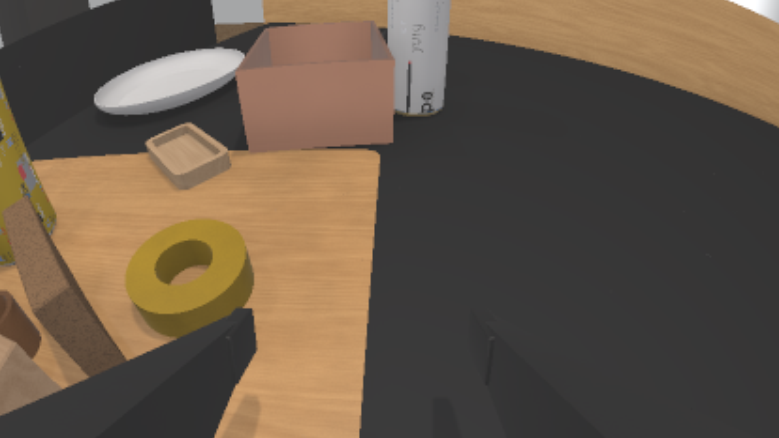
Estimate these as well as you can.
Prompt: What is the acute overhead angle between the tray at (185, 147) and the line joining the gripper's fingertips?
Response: About 45°

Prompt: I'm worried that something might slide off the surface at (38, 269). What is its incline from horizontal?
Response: About 0°

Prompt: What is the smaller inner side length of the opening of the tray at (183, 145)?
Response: About 1.4 inches

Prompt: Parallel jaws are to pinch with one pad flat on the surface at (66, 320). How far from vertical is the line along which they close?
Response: About 90°

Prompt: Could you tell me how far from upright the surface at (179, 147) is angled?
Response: About 88°

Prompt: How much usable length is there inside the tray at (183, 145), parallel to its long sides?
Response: About 2.9 inches

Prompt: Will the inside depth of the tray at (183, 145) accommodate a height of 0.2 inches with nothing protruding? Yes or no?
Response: Yes

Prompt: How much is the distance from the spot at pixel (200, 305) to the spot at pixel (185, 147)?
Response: About 7.4 inches

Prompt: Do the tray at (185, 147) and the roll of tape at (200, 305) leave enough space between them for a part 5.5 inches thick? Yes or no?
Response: No

